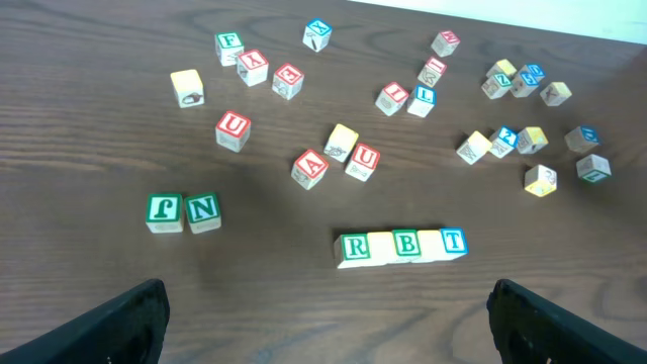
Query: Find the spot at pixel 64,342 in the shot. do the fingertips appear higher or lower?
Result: The fingertips are higher in the shot.
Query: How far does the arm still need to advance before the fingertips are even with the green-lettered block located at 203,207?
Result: Roughly 8.2 inches ahead of the tips.
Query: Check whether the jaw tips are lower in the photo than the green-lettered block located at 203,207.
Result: Yes.
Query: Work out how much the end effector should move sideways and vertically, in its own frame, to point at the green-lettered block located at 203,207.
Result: Move the gripper 4.7 inches left and 3.6 inches down.
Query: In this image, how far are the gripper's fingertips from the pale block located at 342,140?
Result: My estimate: 12.6 inches.
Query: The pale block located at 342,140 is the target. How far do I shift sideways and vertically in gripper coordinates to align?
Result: To center the pale block located at 342,140 on the tool axis, the gripper moves 0.8 inches right and 2.3 inches down.
